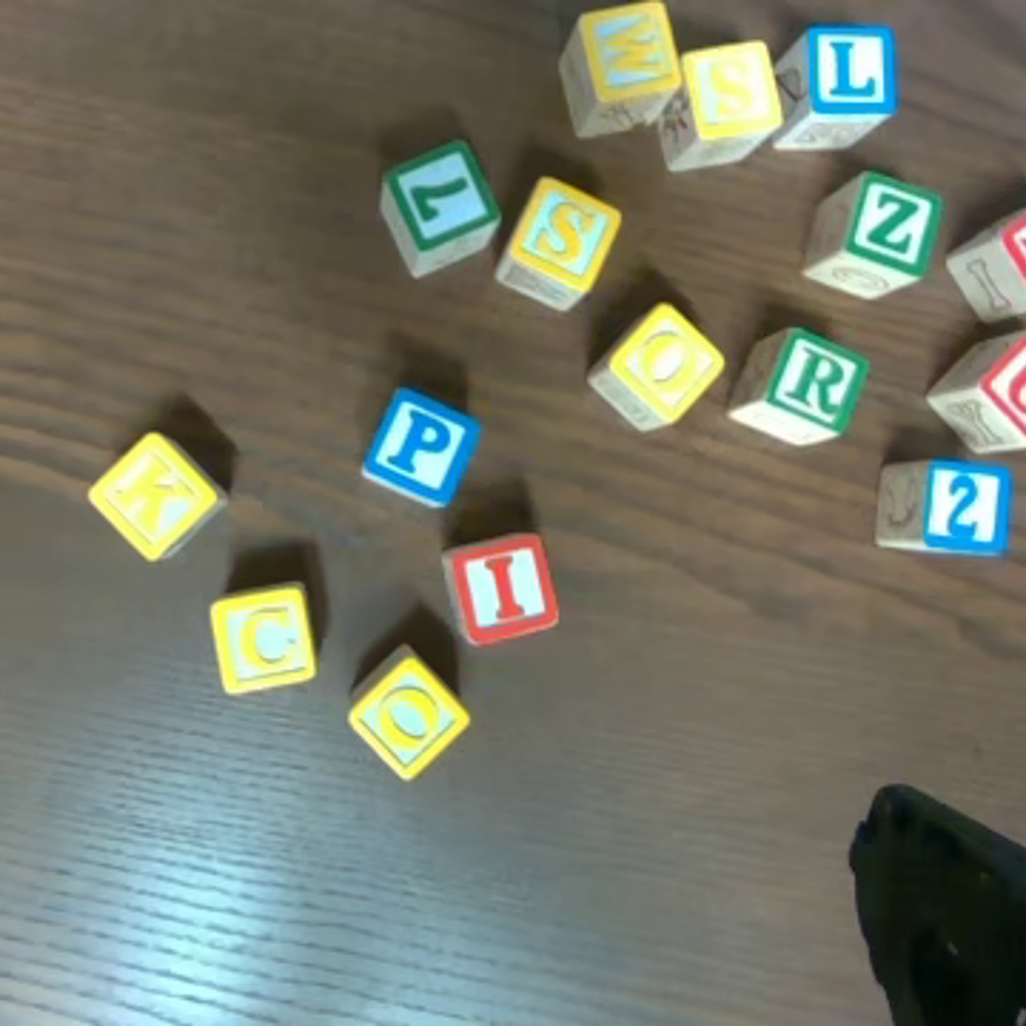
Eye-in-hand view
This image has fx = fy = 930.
If I tell you to grab whichever is farther right in the image, which do you take, the yellow block located at (257, 617) or the blue block located at (428, 437)? Answer in JSON. -> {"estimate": "the blue block"}
In image coordinates where y increases downward, which object has the bigger y value: the yellow block located at (257, 617) or the blue block located at (428, 437)? Answer in JSON. -> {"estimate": "the yellow block"}
Which word wrongly describes where the yellow block located at (257, 617) is relative to the blue block located at (428, 437), right or left? Answer in JSON. -> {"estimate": "right"}
